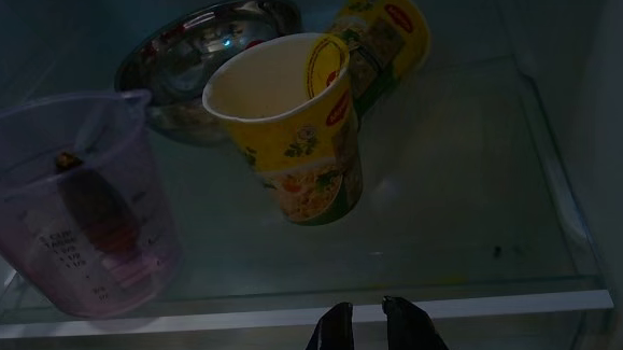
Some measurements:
Which way should a virtual pan shift the view, left or right, so that the steel bowl located at (172, 65) drifts toward the centre? Answer: left
If I flick the steel bowl located at (172, 65) sideways toward whichever left-or-right border of the image is closest, does it go left or right? Answer: left
